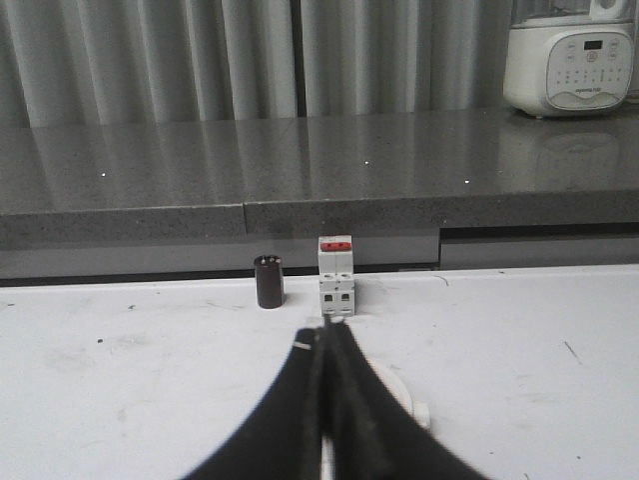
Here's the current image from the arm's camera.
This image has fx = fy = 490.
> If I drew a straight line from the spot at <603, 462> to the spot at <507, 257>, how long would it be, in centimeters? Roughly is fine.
30
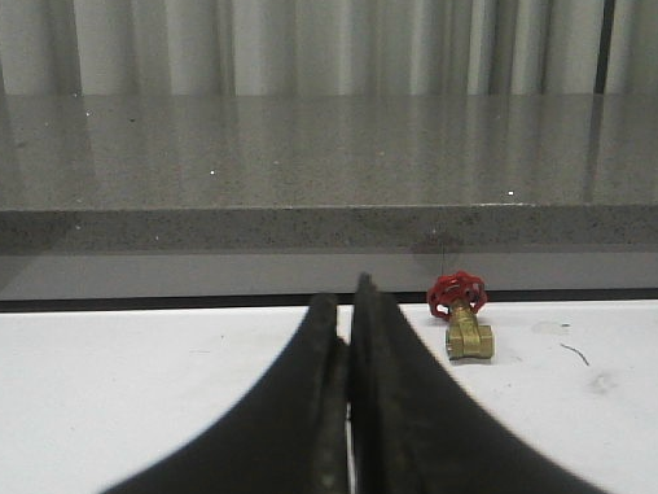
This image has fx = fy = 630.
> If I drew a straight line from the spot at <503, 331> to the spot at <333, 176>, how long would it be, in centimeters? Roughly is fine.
23
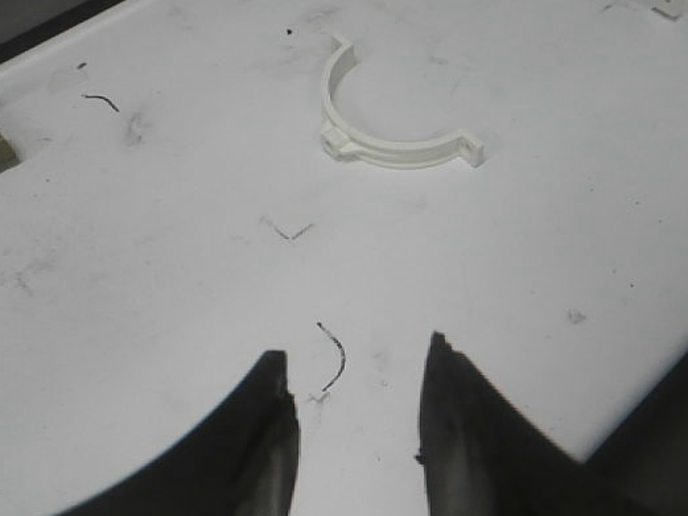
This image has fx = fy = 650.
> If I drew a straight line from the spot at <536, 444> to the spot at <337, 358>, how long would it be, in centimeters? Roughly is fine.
29
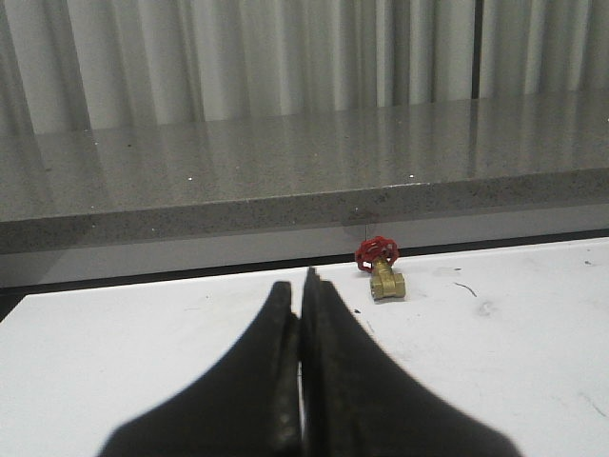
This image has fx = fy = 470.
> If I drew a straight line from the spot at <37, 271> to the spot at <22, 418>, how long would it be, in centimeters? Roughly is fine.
24
